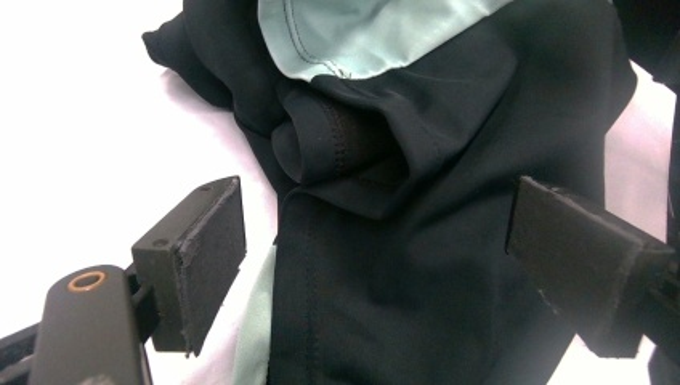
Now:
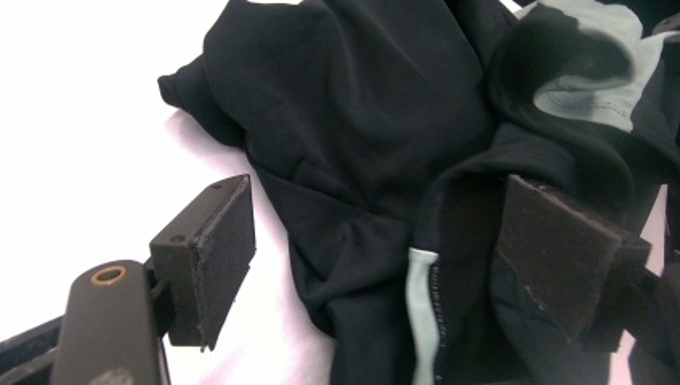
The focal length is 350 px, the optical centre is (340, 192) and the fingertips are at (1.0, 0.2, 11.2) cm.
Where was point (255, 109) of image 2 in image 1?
[237, 68]
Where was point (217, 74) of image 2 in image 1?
[197, 31]
